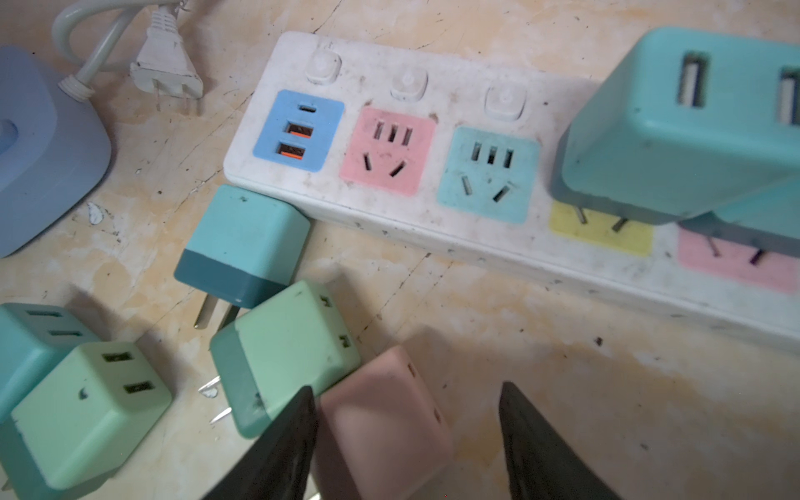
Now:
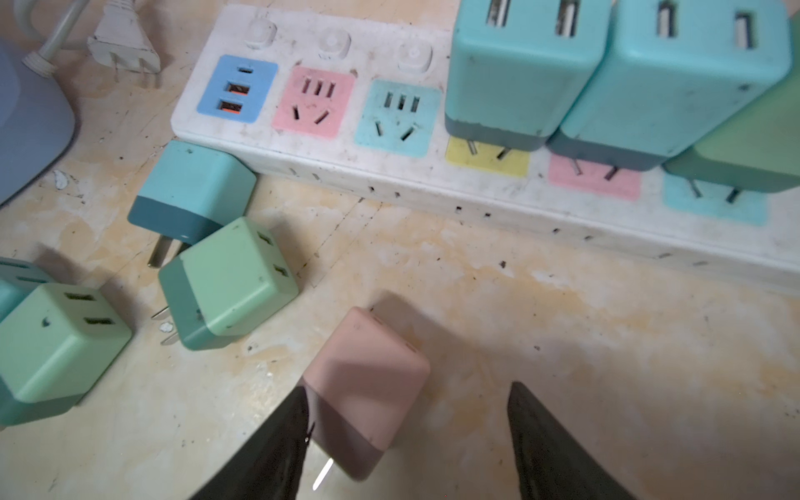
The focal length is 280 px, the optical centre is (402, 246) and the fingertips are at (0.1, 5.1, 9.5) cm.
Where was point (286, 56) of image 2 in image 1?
[354, 94]
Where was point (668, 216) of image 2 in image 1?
out of view
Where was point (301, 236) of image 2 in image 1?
[361, 293]
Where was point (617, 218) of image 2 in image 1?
[769, 315]
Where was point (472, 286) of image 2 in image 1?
[563, 365]
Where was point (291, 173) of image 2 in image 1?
[354, 225]
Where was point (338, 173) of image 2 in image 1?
[416, 234]
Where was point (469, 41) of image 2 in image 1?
[651, 124]
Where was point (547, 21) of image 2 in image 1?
[764, 106]
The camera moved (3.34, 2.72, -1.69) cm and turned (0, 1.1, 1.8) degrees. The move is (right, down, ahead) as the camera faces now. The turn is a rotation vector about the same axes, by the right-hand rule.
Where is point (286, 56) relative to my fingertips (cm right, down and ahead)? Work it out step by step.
Same point in image 1: (354, 94)
Lens distortion: small
Without the rotation = (354, 94) rotated by (0, -1.1, -1.8) degrees = (344, 95)
Parallax in x = 344 - 286 = 58 px
Pixels from centre = 344 - 402 = -58 px
Depth = (focal length * move right - pixels from centre * move ahead) / parallax = (280 * 3.34 - (-58) * (-1.69)) / 58 = (935.2 - 98.02) / 58 = 837.18 / 58 = 14.4 cm
Right of the camera: about -6.0 cm
Down from the camera: about -9.1 cm
Offset = (right, down, depth) - fingertips = (-6.0, -9.1, 14.4) - (0.1, 5.1, 9.5) = (-6.1, -14.2, 4.9) cm
Would the fingertips close on that exact spot? no
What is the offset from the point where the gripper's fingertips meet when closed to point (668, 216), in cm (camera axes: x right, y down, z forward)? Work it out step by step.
Same point in image 1: out of view, so can't triangulate
Depth by eye: about 10.8 cm
Right of the camera: about 10.3 cm
Down from the camera: about -1.0 cm
Offset = (right, down, depth) - fingertips = (10.3, -1.0, 10.8) - (0.1, 5.1, 9.5) = (10.2, -6.1, 1.3) cm
Would the fingertips close on that exact spot? no
